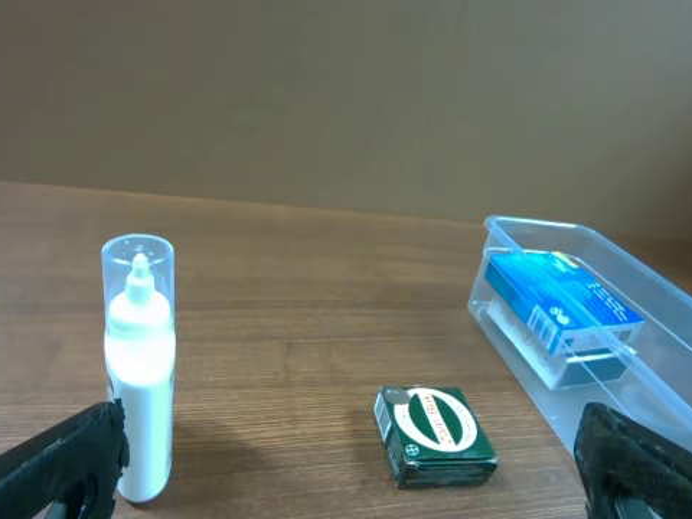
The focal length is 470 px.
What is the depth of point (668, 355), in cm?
39.5
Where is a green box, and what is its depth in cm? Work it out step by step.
Pixel: (437, 447)
Edge pixels: (382, 438), (483, 433)
Size in the image = sqrt((483 - 382)**2 + (438 - 433)**2) = 101 px
True size ~ 6.6 cm
Distance from the camera = focal length * true size / size in the image = 470 * 6.6 / 101 = 30.7 cm
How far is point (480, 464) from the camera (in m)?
0.288
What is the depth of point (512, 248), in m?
0.412
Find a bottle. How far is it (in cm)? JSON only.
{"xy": [140, 339], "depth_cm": 19.9}
